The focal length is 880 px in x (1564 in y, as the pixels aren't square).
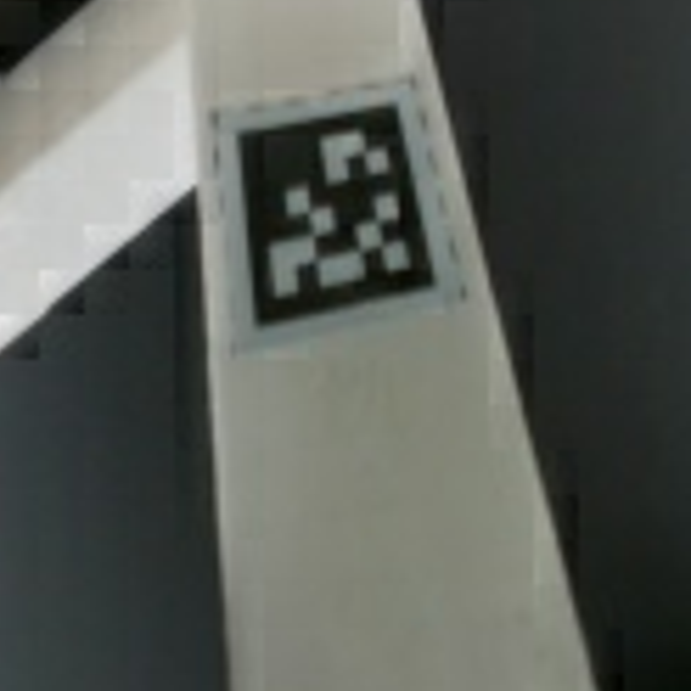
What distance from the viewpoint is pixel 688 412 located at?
327 mm

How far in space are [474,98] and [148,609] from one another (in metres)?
0.147

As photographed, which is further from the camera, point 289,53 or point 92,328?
point 92,328

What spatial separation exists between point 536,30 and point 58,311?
0.143 metres

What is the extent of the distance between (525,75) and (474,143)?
0.70 inches

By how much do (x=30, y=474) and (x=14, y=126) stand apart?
0.081m

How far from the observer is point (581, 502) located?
332mm

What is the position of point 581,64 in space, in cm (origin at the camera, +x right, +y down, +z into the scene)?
(6.9, -4.6, 26.2)

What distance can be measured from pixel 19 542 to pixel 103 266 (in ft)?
0.216

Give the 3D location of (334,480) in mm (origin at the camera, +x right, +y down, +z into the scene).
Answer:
(-1, 7, 85)

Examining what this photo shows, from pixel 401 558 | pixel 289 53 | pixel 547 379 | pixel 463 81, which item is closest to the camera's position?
pixel 401 558

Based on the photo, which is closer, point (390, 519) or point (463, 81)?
point (390, 519)

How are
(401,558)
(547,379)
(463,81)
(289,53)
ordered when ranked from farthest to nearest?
(547,379) → (463,81) → (289,53) → (401,558)

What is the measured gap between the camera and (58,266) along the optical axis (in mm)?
214

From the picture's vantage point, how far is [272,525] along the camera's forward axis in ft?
0.273

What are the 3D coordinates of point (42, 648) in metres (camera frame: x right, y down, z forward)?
(-0.103, 0.058, 0.301)

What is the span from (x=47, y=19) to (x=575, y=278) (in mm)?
166

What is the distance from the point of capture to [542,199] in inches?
10.89

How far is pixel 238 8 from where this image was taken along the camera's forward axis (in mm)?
116

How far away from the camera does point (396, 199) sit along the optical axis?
101 mm

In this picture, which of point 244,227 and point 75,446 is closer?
point 244,227

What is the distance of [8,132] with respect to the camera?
0.214 metres

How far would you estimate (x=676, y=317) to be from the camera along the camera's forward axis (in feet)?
1.008
